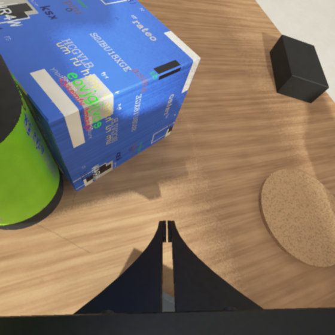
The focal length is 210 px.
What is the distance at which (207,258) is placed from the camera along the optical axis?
0.495ft

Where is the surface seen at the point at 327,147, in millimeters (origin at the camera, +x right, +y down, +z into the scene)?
(184, -23, 239)

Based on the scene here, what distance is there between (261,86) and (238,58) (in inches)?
2.07

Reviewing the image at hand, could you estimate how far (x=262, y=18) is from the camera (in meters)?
0.352

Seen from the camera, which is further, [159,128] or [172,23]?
[172,23]

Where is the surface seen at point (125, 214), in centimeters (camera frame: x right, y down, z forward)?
(-3.0, 3.4, 15.2)

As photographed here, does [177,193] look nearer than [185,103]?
Yes

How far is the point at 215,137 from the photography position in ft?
0.676

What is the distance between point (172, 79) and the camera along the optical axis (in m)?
0.122

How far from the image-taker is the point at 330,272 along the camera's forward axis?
0.169 meters

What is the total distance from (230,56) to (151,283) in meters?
0.290

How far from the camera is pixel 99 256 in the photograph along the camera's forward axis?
0.445 ft

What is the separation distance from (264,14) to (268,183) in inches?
13.21

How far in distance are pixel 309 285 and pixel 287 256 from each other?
0.024 m

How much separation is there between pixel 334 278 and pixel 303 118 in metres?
0.173

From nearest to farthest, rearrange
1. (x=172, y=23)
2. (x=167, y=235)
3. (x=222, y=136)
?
(x=167, y=235), (x=222, y=136), (x=172, y=23)

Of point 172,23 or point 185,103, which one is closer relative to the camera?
point 185,103

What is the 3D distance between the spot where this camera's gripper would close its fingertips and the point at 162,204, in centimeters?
2.6

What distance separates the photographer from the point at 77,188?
14.7cm

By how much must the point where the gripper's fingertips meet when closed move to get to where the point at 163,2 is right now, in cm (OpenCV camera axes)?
(-0.5, -27.4, 16.3)

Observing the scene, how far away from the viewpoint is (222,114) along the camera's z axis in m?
0.223

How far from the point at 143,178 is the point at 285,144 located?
0.160 m

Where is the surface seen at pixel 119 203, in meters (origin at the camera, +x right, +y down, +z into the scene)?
(-0.036, 0.026, 0.154)

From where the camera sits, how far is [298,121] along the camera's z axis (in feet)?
0.813

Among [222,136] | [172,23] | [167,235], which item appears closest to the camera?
[167,235]
